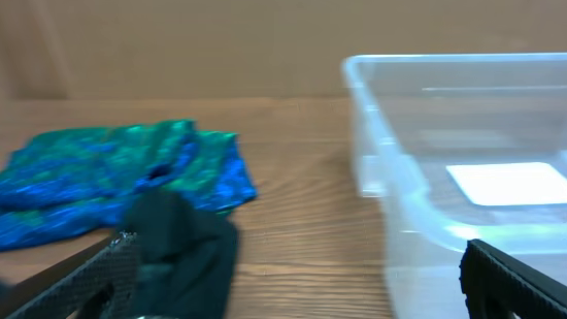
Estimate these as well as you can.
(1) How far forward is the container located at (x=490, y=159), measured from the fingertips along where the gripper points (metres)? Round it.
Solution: 0.30
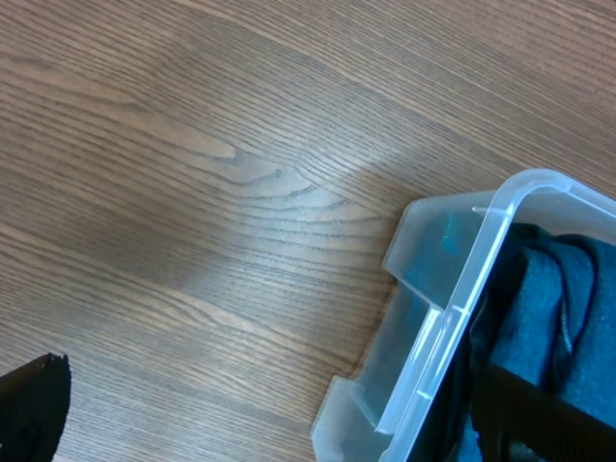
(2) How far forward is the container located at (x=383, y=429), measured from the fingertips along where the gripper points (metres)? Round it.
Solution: 0.09
